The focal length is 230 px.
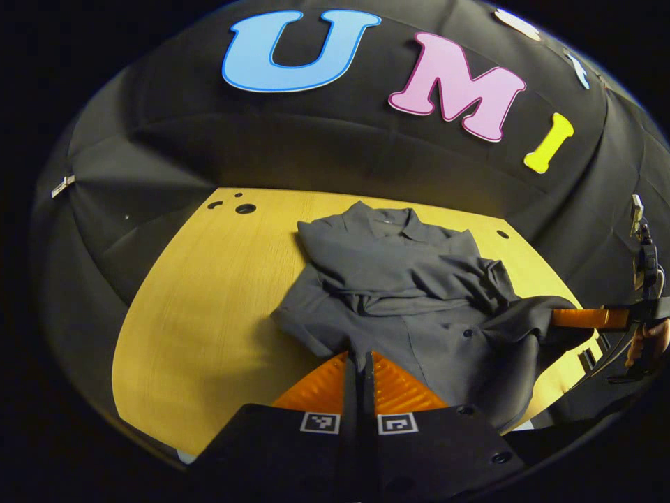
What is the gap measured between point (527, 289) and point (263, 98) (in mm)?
844

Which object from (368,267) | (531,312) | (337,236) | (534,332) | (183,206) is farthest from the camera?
(183,206)

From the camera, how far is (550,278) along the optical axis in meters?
0.470

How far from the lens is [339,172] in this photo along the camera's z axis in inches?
23.02

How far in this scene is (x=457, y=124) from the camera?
421 millimetres

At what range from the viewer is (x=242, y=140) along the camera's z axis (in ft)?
1.534

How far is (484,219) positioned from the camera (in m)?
0.705

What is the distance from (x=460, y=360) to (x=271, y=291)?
1.039ft

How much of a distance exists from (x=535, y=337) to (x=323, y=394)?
295 millimetres

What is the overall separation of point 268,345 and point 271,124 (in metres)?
0.516

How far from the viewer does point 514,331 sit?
0.721ft

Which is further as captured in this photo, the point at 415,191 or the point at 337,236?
the point at 415,191

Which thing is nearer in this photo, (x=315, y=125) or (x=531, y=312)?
(x=531, y=312)

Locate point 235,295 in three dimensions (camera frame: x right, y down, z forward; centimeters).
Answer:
(-16.3, 8.0, 33.2)

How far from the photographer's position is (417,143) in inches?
19.34

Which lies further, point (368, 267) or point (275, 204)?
point (275, 204)

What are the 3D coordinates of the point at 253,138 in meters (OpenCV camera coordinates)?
(-0.211, -0.317, 0.468)

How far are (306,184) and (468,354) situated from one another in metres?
0.603

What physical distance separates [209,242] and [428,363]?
485 mm

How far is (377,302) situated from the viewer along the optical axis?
0.327 metres

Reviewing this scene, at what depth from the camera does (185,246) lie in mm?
420

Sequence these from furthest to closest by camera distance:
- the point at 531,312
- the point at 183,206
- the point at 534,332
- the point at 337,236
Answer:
the point at 183,206 > the point at 337,236 > the point at 531,312 > the point at 534,332

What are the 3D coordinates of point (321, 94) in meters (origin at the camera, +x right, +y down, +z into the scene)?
(-0.043, -0.393, 0.380)
